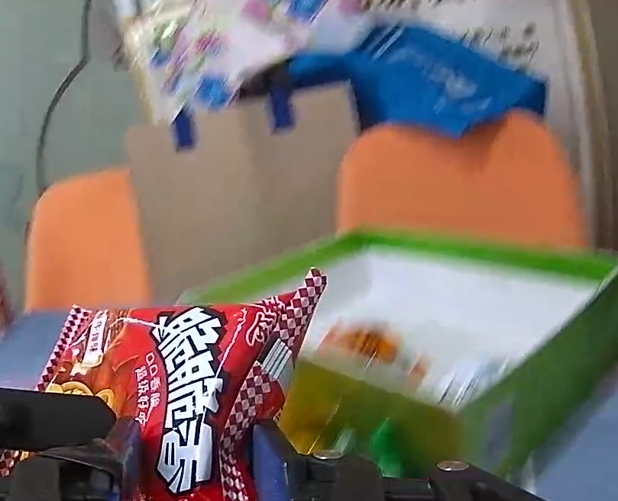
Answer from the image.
Q1. how much further back is the surface at x=212, y=149 compared to the surface at x=412, y=329
Answer in cm. Answer in JSON.
A1. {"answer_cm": 47.1}

Q2. How far off is the surface at x=525, y=467 from whoever took this picture, in cm? Answer in JSON.
A2. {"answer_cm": 27.5}

Q3. what is distance of the surface at x=342, y=65 to the camera
Answer in cm. Answer in JSON.
A3. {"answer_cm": 84.5}

Q4. How far are the surface at x=525, y=467 and the surface at x=212, y=149 from each other, in cm? Answer in JSON.
A4. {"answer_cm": 77.1}

Q5. For my depth test, please say which of the surface at x=321, y=441 and the surface at x=420, y=227 is the farther object. Answer in JSON.
A5. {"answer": "surface at x=420, y=227"}

Q6. I need to know if the surface at x=143, y=211 is closer than 170 cm to the camera. Answer in JSON.
A6. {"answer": true}

Q7. Taking depth into account, what's the distance between the surface at x=420, y=227 and the surface at x=143, y=211, in cm? Answer in JSON.
A7. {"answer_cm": 49.8}

